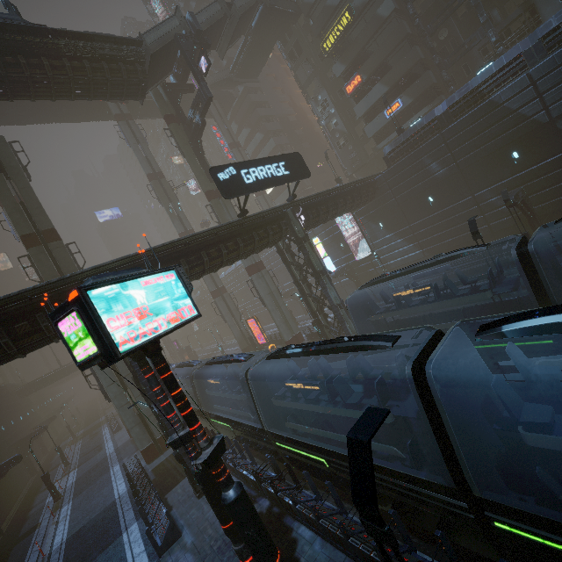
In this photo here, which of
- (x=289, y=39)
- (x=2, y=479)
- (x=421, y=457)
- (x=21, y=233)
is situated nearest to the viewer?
(x=421, y=457)

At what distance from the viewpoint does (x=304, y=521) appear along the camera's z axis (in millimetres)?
9352

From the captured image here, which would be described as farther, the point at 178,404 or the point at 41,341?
the point at 41,341

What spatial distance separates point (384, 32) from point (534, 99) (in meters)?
21.1

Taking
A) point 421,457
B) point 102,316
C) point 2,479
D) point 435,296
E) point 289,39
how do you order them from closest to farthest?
point 102,316, point 421,457, point 435,296, point 2,479, point 289,39

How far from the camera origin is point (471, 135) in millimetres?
22438

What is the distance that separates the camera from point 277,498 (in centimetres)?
1034

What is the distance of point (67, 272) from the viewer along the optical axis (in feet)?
69.8

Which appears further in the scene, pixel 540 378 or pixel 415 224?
pixel 415 224

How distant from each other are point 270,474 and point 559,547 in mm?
10207

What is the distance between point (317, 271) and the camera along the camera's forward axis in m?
21.8

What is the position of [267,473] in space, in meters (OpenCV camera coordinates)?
(-0.61, 8.70, 12.69)

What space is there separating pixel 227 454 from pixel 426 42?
1668 inches

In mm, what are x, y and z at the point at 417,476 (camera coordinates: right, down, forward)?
(3214, 4598, 6613)

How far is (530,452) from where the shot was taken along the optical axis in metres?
6.59

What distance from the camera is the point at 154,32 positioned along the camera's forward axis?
25062mm

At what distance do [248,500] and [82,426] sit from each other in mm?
65287

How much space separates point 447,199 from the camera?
25.6 m

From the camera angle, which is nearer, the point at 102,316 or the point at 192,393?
the point at 102,316

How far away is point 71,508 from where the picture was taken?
67.1ft

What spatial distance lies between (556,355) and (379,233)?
77.2ft

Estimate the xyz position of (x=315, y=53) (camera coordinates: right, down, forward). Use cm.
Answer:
(507, -3330, 4106)

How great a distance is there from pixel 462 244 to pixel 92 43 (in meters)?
34.6
